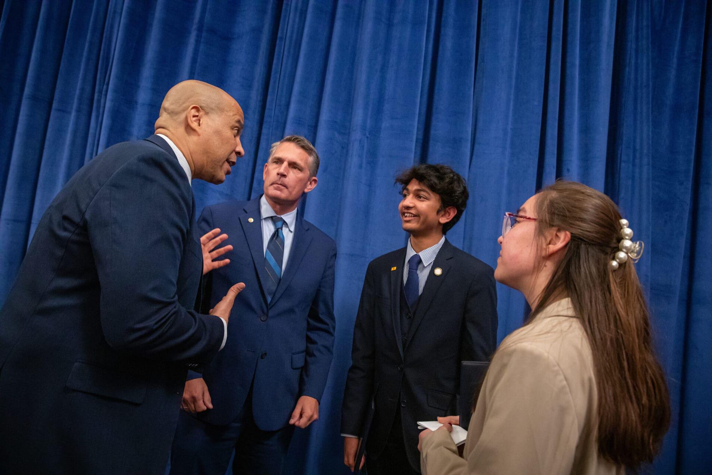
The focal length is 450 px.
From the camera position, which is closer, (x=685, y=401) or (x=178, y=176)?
(x=178, y=176)

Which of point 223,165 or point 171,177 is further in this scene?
point 223,165

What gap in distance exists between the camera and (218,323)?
1.17 meters

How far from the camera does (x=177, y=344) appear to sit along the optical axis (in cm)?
103

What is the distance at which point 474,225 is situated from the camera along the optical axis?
8.32 feet

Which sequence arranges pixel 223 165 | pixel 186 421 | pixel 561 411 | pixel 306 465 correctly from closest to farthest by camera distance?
1. pixel 561 411
2. pixel 223 165
3. pixel 186 421
4. pixel 306 465

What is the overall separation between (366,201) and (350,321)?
70 centimetres

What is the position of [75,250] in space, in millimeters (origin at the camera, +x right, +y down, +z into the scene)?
(-632, 29, 1012)

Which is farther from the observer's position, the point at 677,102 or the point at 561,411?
the point at 677,102

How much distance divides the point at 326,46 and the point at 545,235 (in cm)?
221

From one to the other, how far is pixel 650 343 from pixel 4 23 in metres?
3.83

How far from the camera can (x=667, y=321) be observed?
2.51m

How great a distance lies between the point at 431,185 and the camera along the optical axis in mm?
2104

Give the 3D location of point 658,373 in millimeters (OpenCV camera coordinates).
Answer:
(615, 276, 913)

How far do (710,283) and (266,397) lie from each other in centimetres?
249

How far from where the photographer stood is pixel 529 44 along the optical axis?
8.84 ft

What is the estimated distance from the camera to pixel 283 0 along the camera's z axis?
289 cm

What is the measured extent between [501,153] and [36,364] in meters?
2.33

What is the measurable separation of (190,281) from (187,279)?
0.01m

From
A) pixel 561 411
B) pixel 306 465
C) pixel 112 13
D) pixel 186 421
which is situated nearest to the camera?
pixel 561 411

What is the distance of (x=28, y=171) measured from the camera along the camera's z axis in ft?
9.25

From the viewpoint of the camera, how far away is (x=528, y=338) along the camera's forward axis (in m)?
0.85

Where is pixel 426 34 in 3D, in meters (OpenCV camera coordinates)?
(0.43, -1.25, 2.77)
